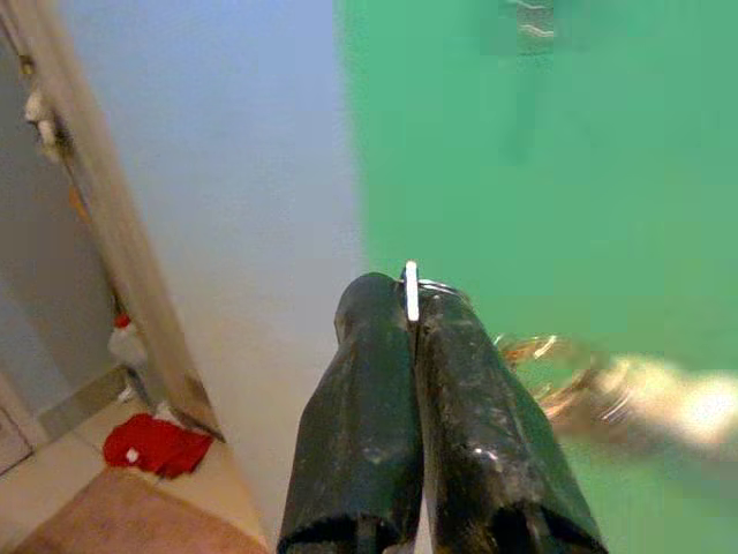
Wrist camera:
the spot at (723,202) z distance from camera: 7.0 inches
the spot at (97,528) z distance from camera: 36.8 inches
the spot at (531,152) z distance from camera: 8.0 inches
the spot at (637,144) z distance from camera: 7.2 inches
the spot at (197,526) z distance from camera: 35.6 inches
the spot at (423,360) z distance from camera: 2.9 inches
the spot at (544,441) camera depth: 2.3 inches
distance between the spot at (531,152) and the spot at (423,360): 6.3 inches
